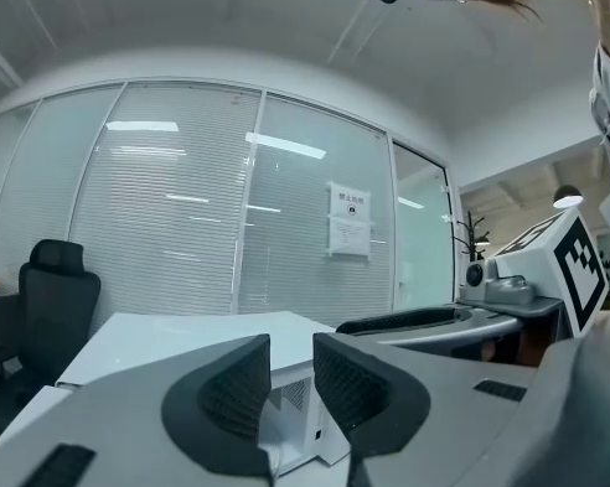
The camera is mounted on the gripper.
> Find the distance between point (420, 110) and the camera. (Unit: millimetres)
Approximately 1686 mm.
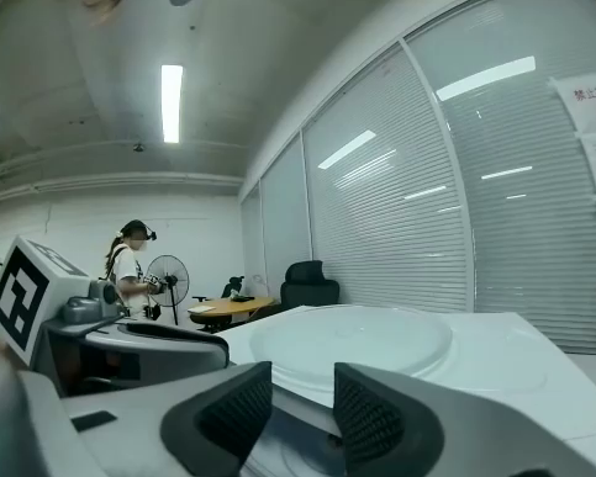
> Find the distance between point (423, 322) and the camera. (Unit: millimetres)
Approximately 220 mm.
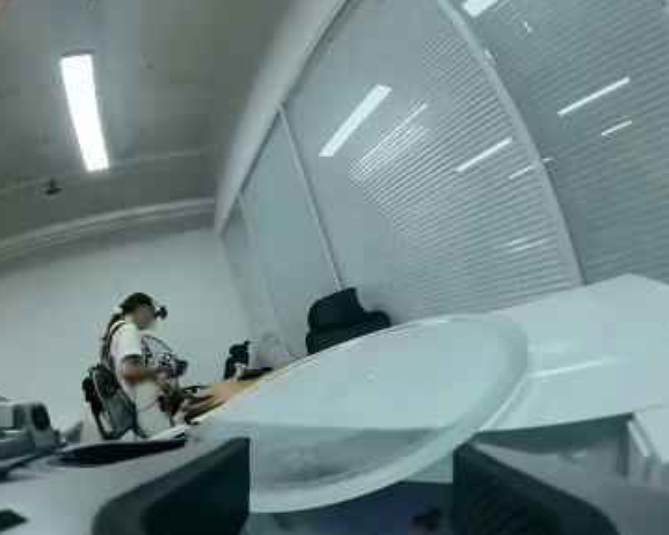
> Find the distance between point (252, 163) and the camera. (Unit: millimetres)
Approximately 2102 mm.
